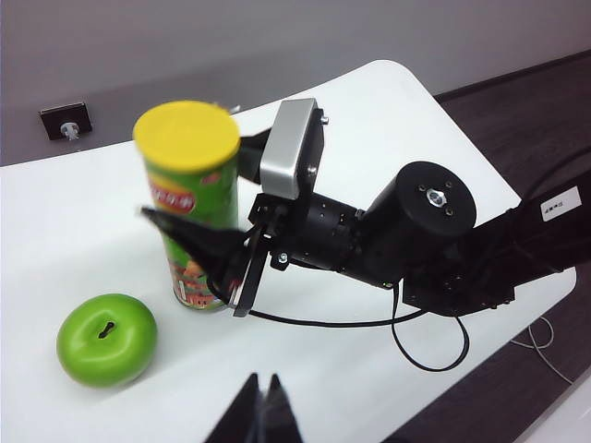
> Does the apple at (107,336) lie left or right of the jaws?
left
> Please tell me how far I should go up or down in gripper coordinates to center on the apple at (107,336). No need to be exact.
down by 17 centimetres
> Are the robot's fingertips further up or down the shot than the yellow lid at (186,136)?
down
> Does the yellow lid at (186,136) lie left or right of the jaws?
left
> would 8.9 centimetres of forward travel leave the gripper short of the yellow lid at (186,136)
yes
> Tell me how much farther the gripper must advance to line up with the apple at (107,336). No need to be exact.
~20 centimetres
